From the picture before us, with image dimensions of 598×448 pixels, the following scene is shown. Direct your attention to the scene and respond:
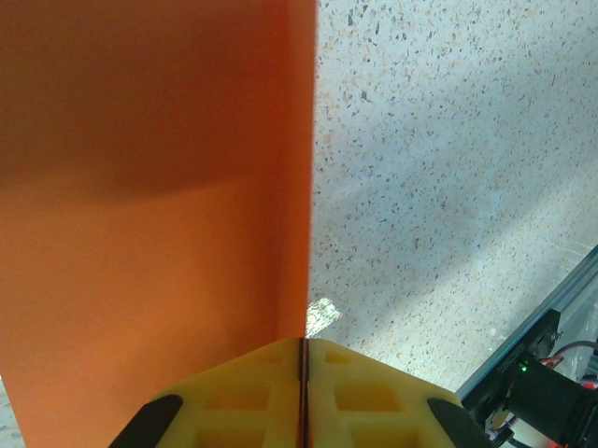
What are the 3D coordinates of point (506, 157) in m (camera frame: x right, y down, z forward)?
(0.150, -0.048, 0.260)

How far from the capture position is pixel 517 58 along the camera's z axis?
0.23m

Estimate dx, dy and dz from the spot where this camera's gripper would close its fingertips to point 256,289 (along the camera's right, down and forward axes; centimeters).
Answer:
(-2.0, -0.5, 6.8)

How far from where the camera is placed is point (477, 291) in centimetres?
29.8

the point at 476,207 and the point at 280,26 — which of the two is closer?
the point at 280,26

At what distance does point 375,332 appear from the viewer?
228 millimetres

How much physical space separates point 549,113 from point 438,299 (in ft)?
0.55

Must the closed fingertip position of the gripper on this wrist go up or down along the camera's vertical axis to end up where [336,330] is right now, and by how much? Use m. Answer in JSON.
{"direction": "down", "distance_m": 0.027}

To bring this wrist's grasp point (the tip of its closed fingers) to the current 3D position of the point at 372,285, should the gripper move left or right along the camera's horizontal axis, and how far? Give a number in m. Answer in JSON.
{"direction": "right", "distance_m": 0.042}

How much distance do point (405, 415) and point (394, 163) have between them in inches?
5.95

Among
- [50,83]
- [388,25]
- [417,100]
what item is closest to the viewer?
[50,83]

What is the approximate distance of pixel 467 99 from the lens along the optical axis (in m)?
0.21

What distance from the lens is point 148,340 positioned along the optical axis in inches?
5.46

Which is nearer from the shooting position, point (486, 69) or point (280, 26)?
point (280, 26)

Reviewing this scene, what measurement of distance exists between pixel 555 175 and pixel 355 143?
0.25m

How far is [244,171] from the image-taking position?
0.463ft

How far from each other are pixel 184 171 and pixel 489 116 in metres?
0.20

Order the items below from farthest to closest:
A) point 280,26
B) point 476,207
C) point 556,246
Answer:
point 556,246 → point 476,207 → point 280,26

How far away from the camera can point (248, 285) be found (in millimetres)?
157

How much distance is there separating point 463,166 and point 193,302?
7.20 inches

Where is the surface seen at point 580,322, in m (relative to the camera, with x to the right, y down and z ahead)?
(0.425, 0.149, 0.542)

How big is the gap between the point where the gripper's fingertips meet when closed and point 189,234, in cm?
6.7

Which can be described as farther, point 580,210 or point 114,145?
point 580,210

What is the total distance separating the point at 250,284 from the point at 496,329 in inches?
11.69

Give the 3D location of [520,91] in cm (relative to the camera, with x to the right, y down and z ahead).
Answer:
(15.0, -8.9, 24.3)

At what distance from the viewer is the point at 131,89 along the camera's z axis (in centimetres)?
11.0

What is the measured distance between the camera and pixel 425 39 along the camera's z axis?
0.580 ft
